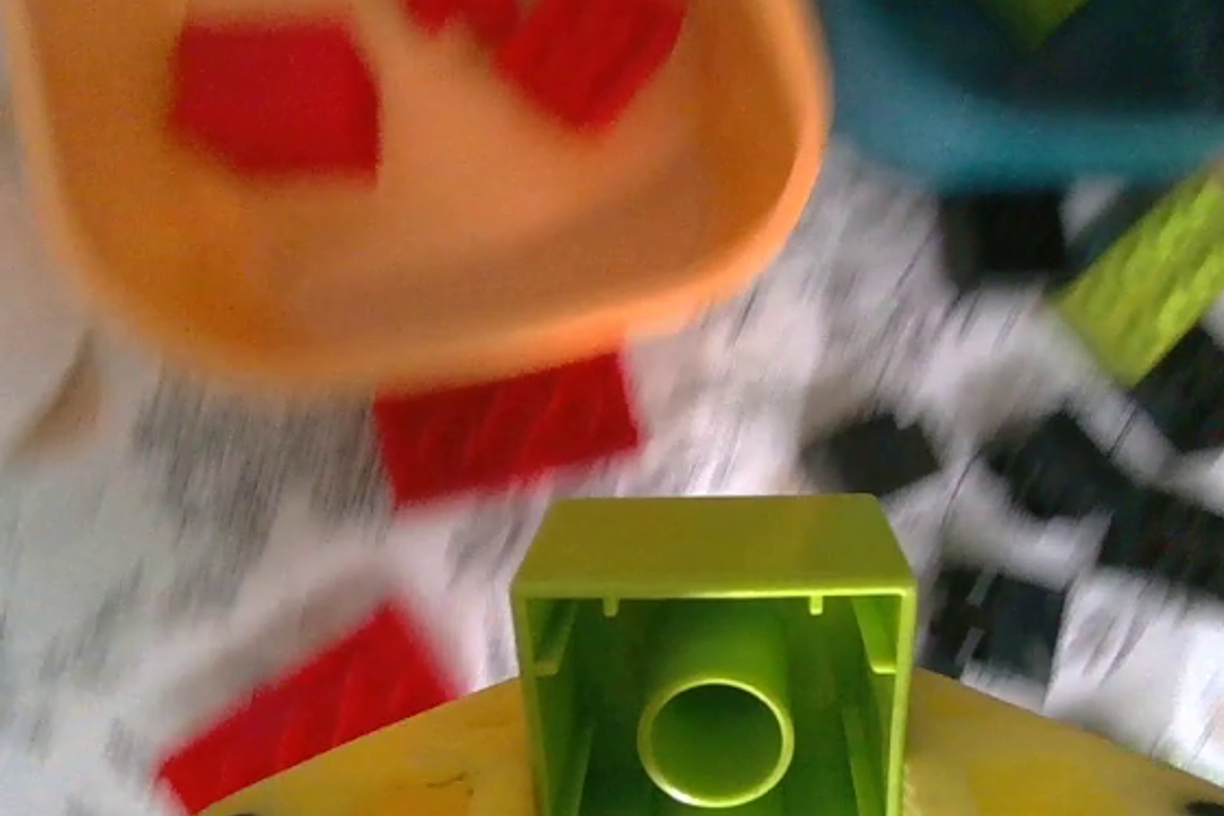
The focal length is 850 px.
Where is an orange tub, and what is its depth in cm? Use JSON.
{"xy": [437, 273], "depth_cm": 23.5}
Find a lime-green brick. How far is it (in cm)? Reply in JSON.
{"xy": [712, 622], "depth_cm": 7.9}
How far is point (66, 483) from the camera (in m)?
0.217
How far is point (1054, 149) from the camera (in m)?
0.207
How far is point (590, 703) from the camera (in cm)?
8.3
